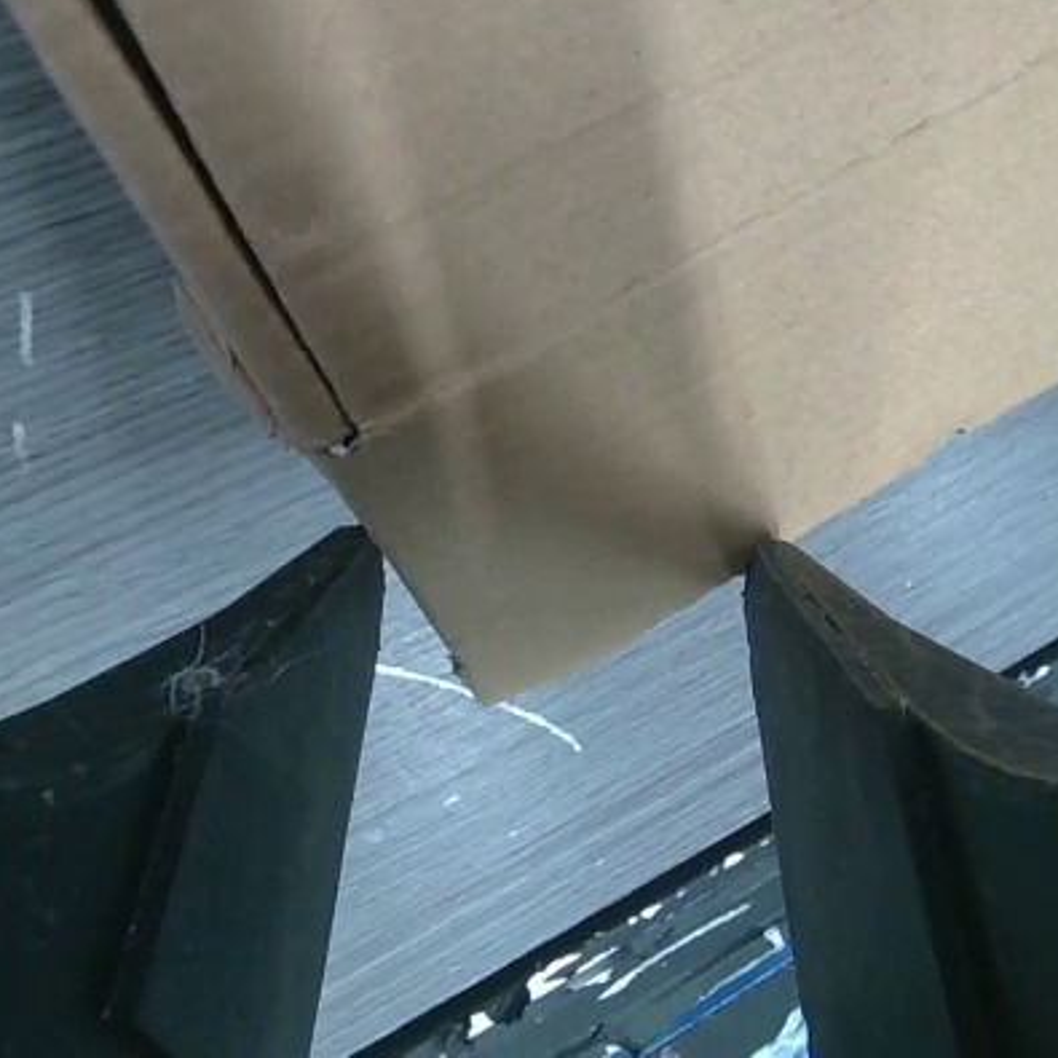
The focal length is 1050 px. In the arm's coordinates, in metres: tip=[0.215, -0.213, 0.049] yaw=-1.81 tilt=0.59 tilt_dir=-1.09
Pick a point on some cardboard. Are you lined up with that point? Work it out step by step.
Cardboard: at (625, 154)
Spot straight below the gripper: (552, 540)
Offset right in the picture ≈ -0.005 m, after correcting for the viewing angle (in raw pixels, the point is right of the landing spot)
Offset up in the picture ≈ 0.061 m
Picture right, in the arm's axes = (cos(yaw), sin(yaw)) = (cos(-1.81), sin(-1.81)) = (-0.237, -0.972)
Picture up, in the arm's axes = (-sin(yaw), cos(yaw)) = (0.972, -0.237)
Move = offset right · picture right + offset up · picture up = -0.005 · (-0.237, -0.972) + 0.061 · (0.972, -0.237) = (0.060, -0.010) m
Target = tip + move = (0.215, -0.213) + (0.060, -0.010) = (0.275, -0.223) m
Length of the move = √(0.060² + (-0.010)²) = 0.061 m
Lined up (within 0.02 m)? 0.061 ≥ 0.02, so no
